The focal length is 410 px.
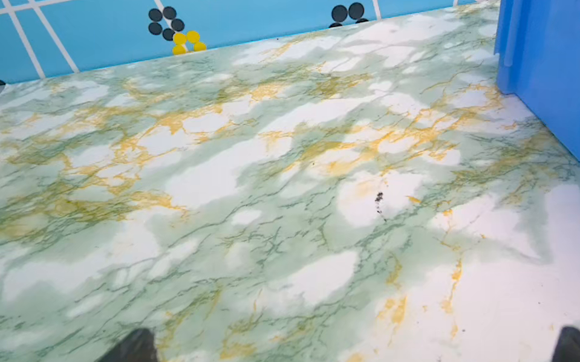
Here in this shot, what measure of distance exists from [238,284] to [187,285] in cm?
2.8

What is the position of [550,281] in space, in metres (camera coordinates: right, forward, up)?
(0.134, 0.200, -0.048)

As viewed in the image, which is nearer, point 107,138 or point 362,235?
point 362,235

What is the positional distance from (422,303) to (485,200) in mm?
78

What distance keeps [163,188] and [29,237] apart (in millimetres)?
80

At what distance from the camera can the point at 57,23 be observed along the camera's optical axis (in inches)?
17.62

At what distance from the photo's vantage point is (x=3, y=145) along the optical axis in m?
0.368

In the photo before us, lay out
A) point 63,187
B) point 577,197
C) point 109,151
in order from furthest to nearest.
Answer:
point 109,151, point 63,187, point 577,197

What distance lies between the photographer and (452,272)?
0.215m

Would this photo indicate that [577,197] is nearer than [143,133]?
Yes

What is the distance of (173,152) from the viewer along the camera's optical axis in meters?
0.325

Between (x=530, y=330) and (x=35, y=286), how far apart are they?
263 mm

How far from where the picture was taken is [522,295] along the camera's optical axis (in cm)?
19.9

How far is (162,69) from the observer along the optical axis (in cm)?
42.4

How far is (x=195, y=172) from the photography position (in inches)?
12.01

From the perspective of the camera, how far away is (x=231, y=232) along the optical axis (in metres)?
0.262

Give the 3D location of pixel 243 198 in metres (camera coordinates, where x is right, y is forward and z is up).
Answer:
(-0.028, 0.279, -0.008)

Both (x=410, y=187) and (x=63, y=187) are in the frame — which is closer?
(x=410, y=187)

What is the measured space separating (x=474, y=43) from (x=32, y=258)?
38.6 centimetres

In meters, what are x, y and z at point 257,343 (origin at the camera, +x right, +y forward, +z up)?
(-0.013, 0.212, -0.071)

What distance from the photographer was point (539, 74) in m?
0.262

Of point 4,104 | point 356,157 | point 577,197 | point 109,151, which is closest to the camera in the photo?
point 577,197

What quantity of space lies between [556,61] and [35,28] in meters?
0.491
